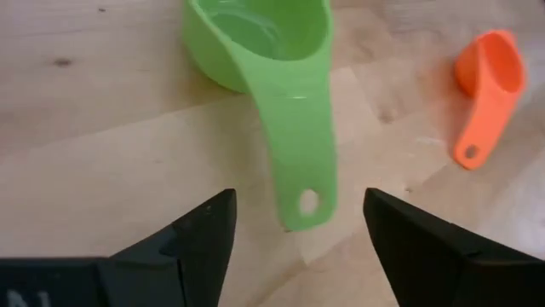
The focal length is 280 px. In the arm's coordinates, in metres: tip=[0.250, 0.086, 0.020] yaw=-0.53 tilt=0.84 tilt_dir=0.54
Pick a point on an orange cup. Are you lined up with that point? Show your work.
Orange cup: pixel (489, 69)
Spot straight below the gripper: (285, 208)
Error right in the image ~ 0.184 m
Error up in the image ~ 0.125 m
Image right, in the arm's axes = (cos(yaw), sin(yaw)) = (cos(-0.53), sin(-0.53)) = (0.863, -0.506)
Image up, in the arm's axes = (-sin(yaw), cos(yaw)) = (0.506, 0.863)
Move = error right * image right + error up * image up = 0.184 * (0.863, -0.506) + 0.125 * (0.506, 0.863) = (0.222, 0.015) m
Target = tip + move = (0.250, 0.086) + (0.222, 0.015) = (0.472, 0.101) m
Distance to move = sqrt(0.222**2 + 0.015**2) = 0.223 m
Lined up (within 0.02 m)? 0.223 >= 0.02, so no
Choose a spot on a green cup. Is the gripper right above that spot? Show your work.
Green cup: pixel (258, 41)
Spot straight below the gripper: (285, 208)
Error right in the image ~ -0.011 m
Error up in the image ~ 0.093 m
Image right, in the arm's axes = (cos(yaw), sin(yaw)) = (cos(-0.53), sin(-0.53)) = (0.863, -0.506)
Image up, in the arm's axes = (-sin(yaw), cos(yaw)) = (0.506, 0.863)
Move = error right * image right + error up * image up = -0.011 * (0.863, -0.506) + 0.093 * (0.506, 0.863) = (0.038, 0.086) m
Target = tip + move = (0.250, 0.086) + (0.038, 0.086) = (0.288, 0.172) m
Distance to move = sqrt(0.038**2 + 0.086**2) = 0.094 m
Lined up (within 0.02 m)? 0.094 >= 0.02, so no
